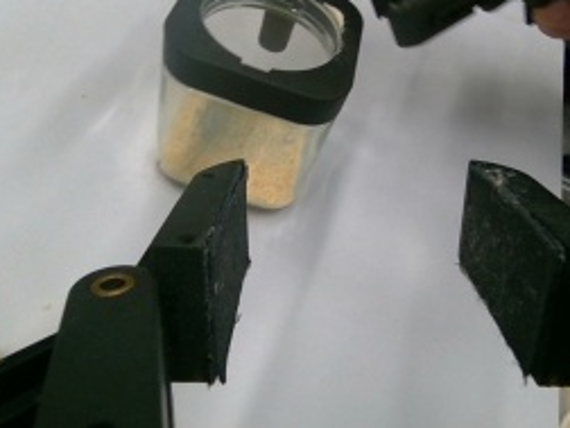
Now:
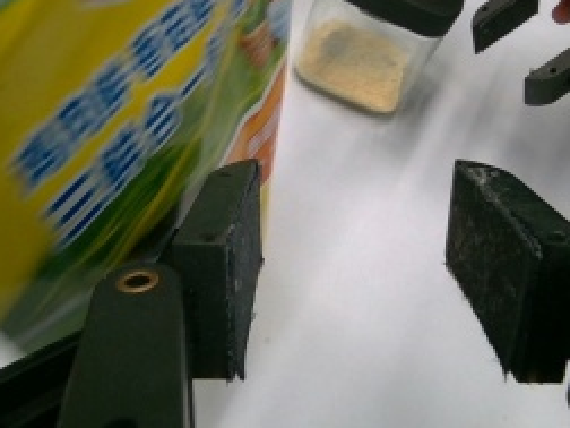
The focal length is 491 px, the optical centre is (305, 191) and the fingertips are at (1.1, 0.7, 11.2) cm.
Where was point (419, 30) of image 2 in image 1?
[299, 119]
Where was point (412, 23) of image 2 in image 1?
[289, 111]
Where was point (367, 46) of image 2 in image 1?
[240, 137]
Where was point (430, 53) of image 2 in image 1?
[322, 138]
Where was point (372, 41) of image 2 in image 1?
[244, 132]
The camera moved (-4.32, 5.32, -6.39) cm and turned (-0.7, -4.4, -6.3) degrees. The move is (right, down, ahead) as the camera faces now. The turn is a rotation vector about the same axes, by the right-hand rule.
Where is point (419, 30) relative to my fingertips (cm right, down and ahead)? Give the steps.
In image 1: (299, 119)
Lens distortion: small
With the camera's turn undone = (299, 119) rotated by (0.7, 4.4, 6.3) degrees = (345, 115)
Disparity in y = 115 − 30 = 85 px
Pixels from centre = 115 − 191 = -76 px
Depth = (focal length × move down − pixels from centre × move ahead) / disparity = (491 × 5.32 − (-76) × (-6.39)) / 85 = (2612.12 − 485.64) / 85 = 2126.48 / 85 = 25.0 cm
Right of the camera = (x − centre x) × depth / focal length = (419 − 305) × 25.0 / 491 = 5.8 cm
Down from the camera = (y − centre y) × depth / focal length = (30 − 191) × 25.0 / 491 = -8.2 cm
Offset = (right, down, depth) − fingertips = (5.8, -8.2, 25.0) − (1.1, 0.7, 11.2) = (4.7, -8.9, 13.8) cm
Is that point where the fingertips would close? no
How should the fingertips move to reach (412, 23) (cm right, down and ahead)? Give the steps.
In image 1: (289, 111)
Lens distortion: small
With the camera's turn undone = (289, 111) rotated by (0.7, 4.4, 6.3) degrees = (336, 106)
Disparity in y = 106 − 23 = 83 px
Pixels from centre = 106 − 191 = -85 px
Depth = (focal length × move down − pixels from centre × move ahead) / disparity = (491 × 5.32 − (-85) × (-6.39)) / 83 = (2612.12 − 543.15) / 83 = 2068.97 / 83 = 24.9 cm
Right of the camera = (x − centre x) × depth / focal length = (412 − 305) × 24.9 / 491 = 5.4 cm
Down from the camera = (y − centre y) × depth / focal length = (23 − 191) × 24.9 / 491 = -8.5 cm
Offset = (right, down, depth) − fingertips = (5.4, -8.5, 24.9) − (1.1, 0.7, 11.2) = (4.3, -9.2, 13.7) cm
Is that point where the fingertips would close? no
